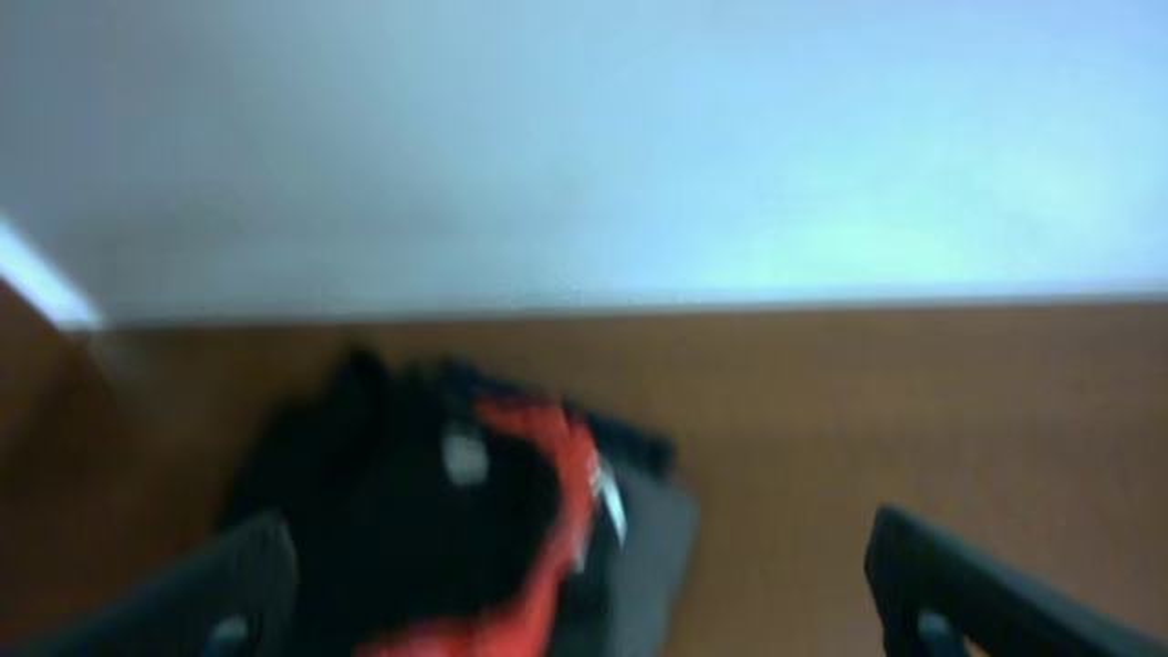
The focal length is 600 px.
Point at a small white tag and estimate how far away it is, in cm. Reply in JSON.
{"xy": [464, 449], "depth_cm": 36.8}
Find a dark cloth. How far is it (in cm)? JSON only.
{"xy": [420, 546], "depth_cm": 33.5}
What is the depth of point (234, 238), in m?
0.549
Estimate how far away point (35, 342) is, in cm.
57.3
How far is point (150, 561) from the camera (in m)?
0.481
